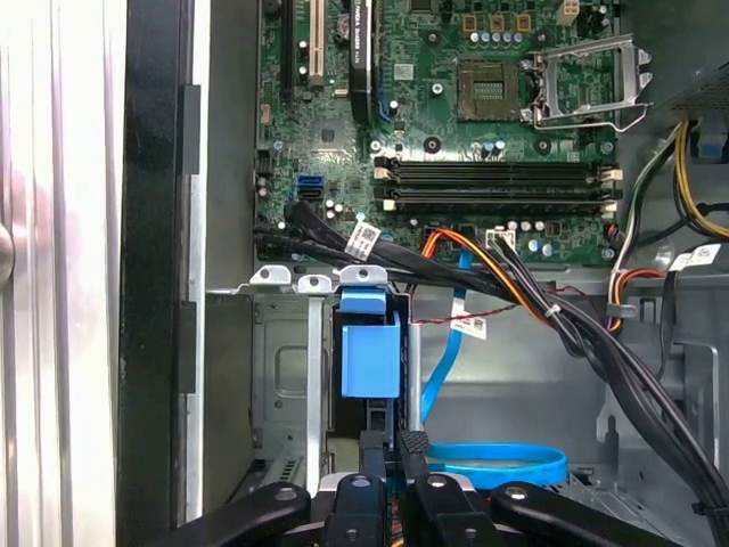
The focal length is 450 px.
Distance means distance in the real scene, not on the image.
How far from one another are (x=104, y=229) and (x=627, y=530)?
35.2cm

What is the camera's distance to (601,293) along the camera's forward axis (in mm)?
305

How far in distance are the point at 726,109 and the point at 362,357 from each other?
0.281 m

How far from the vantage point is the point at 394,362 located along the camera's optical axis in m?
0.164

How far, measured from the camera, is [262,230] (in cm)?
27.7

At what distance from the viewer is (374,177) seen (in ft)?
0.943

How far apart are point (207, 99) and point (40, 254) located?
25.4 cm

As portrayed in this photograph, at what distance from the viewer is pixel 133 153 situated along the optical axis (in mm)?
151

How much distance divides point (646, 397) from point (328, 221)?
0.672 ft

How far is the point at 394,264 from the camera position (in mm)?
242

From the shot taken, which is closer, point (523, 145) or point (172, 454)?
point (172, 454)

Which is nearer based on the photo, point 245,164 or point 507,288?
point 507,288

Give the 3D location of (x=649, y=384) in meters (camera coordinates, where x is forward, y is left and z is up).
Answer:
(0.217, -0.140, -0.051)

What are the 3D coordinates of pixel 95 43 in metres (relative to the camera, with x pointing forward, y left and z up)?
(0.331, 0.197, 0.174)

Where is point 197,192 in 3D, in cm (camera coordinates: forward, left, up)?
(15.7, 5.7, 3.0)

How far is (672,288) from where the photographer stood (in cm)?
23.3

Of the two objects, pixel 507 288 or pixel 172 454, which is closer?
pixel 172 454

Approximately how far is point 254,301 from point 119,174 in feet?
0.454

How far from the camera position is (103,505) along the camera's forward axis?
32.6 cm

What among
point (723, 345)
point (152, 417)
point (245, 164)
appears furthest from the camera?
point (245, 164)

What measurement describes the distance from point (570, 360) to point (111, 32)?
0.410 metres

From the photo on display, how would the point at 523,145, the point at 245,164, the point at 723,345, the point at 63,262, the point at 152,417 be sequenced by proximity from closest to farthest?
the point at 152,417 → the point at 723,345 → the point at 245,164 → the point at 523,145 → the point at 63,262

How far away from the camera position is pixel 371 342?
164 millimetres
